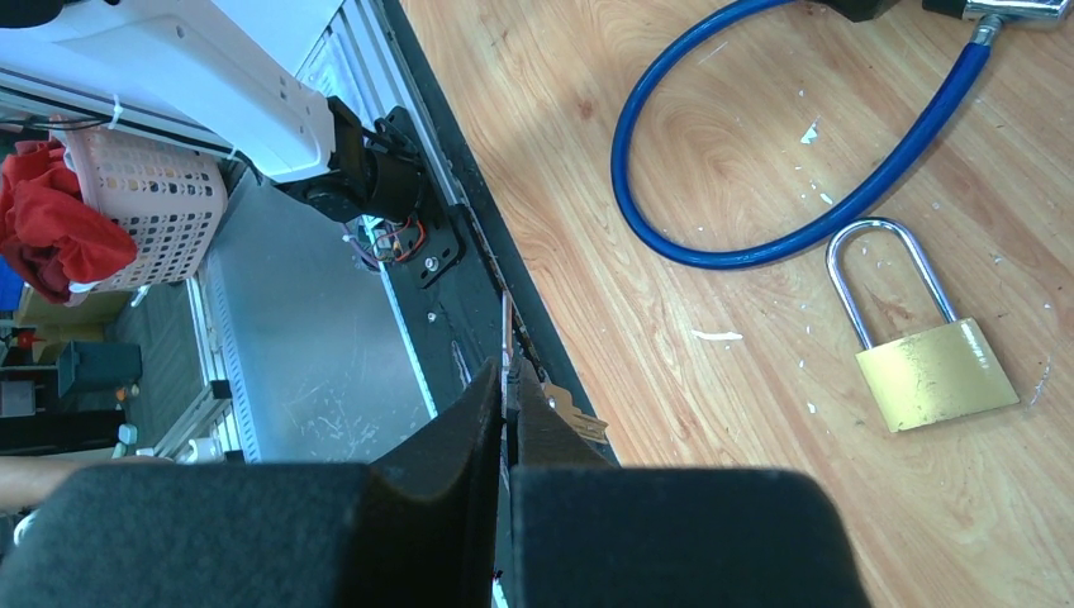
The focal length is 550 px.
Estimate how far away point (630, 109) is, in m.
0.406
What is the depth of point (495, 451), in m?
0.091
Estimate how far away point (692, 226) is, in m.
0.378
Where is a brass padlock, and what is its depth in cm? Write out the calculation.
Pixel: (934, 374)
Edges: (857, 220), (955, 417)
Apparent span = √((955 − 857)² + (417 − 220)²) = 220 px
True span ≈ 11.4 cm
Distance = focal length × true span / apparent span = 550 × 11.4 / 220 = 28.5 cm
